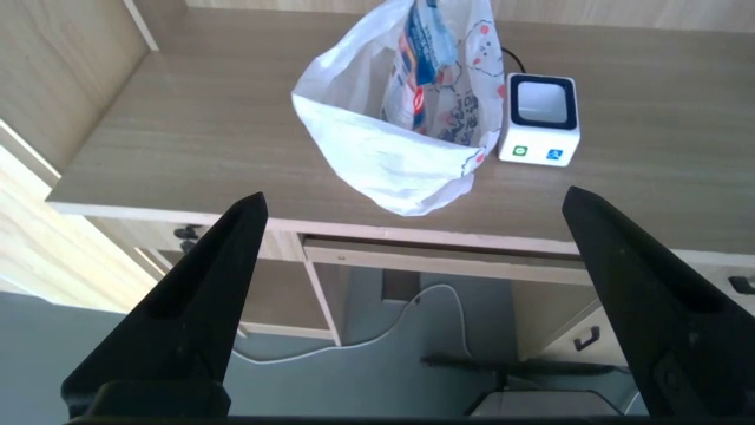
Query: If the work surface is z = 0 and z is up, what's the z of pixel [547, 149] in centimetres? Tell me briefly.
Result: Pixel [547, 149] is 3.3 cm above the work surface.
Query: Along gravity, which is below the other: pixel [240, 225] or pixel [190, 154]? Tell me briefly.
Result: Of pixel [240, 225] and pixel [190, 154], pixel [190, 154] is lower.
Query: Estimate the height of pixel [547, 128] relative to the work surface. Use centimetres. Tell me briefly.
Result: Relative to the work surface, the height of pixel [547, 128] is 5.8 cm.
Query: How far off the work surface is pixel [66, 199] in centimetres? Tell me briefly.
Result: Relative to the work surface, the height of pixel [66, 199] is 0.0 cm.
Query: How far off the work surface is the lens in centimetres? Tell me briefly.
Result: The lens's height over the work surface is 41.2 cm.
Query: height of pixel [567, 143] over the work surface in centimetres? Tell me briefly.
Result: Measured up from the work surface, pixel [567, 143] is at 4.5 cm.
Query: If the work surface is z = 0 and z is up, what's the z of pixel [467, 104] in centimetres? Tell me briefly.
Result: Relative to the work surface, the height of pixel [467, 104] is 3.5 cm.
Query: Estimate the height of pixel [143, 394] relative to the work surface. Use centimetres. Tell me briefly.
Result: Relative to the work surface, the height of pixel [143, 394] is 34.0 cm.
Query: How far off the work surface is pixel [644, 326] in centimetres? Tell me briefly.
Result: Measured up from the work surface, pixel [644, 326] is at 32.4 cm.
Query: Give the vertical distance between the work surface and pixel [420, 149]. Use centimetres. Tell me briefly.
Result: Relative to the work surface, the height of pixel [420, 149] is 9.2 cm.
